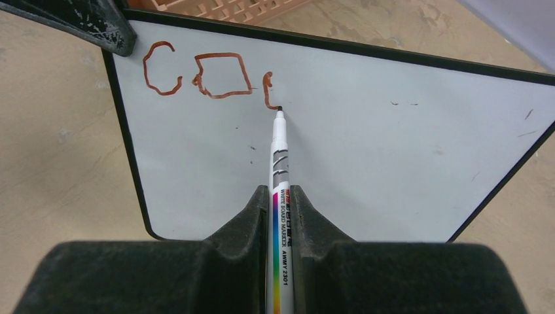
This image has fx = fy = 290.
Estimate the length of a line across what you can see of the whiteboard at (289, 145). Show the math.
True span: about 29.3 cm
Opposite edges: (121, 120), (508, 178)
Apparent span = sqrt((508 - 121)^2 + (178 - 120)^2) = 391 px
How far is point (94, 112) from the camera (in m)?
0.317
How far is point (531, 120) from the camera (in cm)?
19.1
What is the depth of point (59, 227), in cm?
28.5
